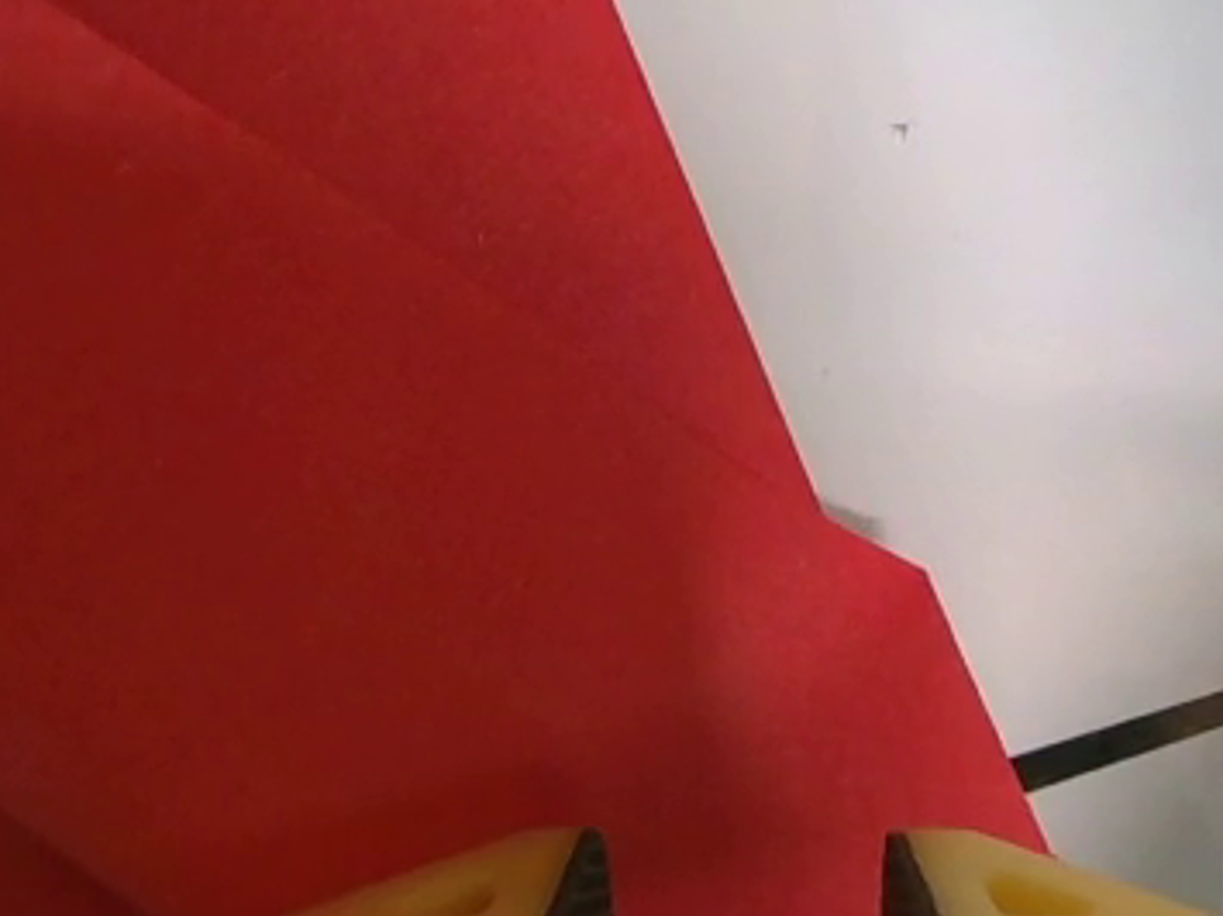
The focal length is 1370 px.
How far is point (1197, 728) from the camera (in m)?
0.14
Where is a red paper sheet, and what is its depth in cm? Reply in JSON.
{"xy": [84, 435], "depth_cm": 7.1}
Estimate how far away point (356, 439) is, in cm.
8.0
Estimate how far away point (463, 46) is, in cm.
8.5
